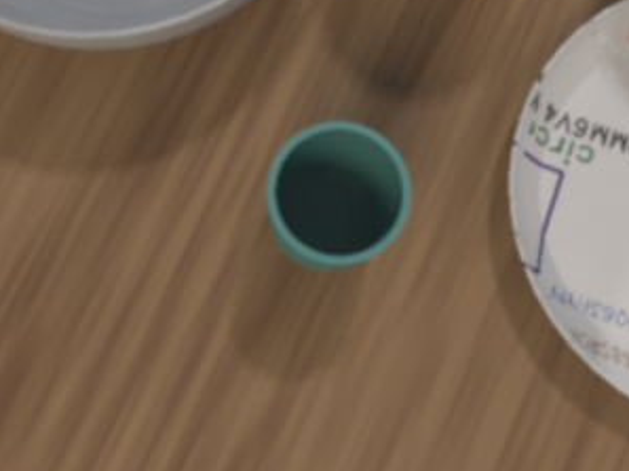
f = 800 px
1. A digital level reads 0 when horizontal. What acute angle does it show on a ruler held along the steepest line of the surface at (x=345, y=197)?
0 deg.
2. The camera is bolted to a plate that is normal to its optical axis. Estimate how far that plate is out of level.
6 deg.
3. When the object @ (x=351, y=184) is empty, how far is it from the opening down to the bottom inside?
5.4 cm.
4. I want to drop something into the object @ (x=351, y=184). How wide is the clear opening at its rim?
3.6 cm.
